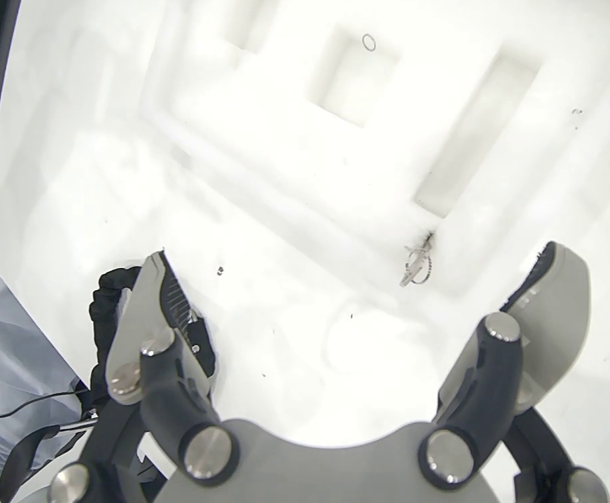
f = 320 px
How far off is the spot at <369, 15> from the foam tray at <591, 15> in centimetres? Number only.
12.0
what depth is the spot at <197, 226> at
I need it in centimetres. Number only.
31.9
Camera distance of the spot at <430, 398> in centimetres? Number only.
23.6
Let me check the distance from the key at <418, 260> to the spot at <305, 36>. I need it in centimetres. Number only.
16.7
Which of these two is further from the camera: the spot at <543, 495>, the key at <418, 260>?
key at <418, 260>
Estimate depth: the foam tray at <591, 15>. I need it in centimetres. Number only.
12.4
